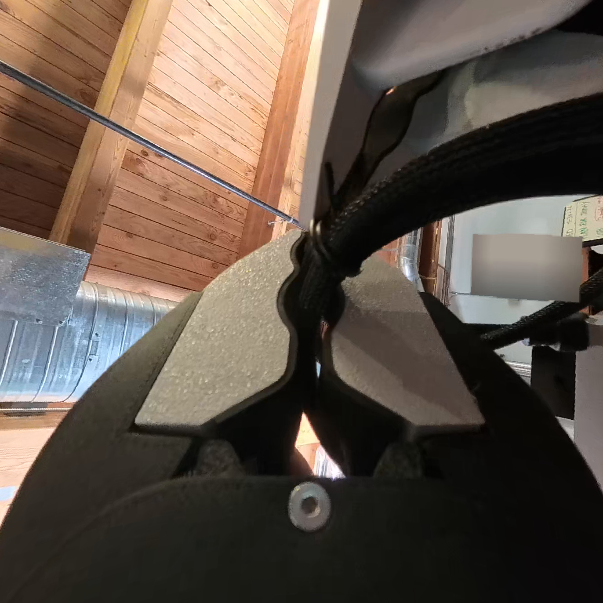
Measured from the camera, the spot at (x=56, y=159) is 201.0 cm away.
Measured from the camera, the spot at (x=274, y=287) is 9.6 cm away.
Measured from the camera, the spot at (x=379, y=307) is 8.9 cm away.
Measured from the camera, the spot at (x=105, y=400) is 7.1 cm away.
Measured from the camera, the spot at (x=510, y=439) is 6.3 cm away.
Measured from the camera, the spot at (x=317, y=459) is 327.9 cm away.
